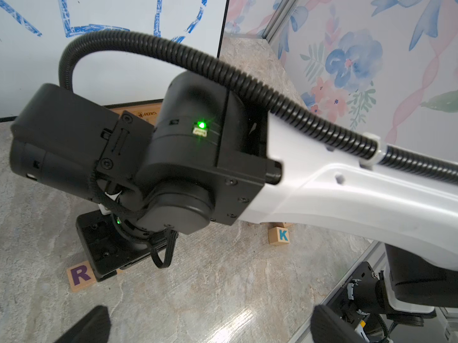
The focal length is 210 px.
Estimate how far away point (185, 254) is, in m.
0.370
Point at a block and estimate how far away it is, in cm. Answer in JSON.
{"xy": [80, 274], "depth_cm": 27.5}
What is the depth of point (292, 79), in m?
0.773
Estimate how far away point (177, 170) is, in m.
0.102
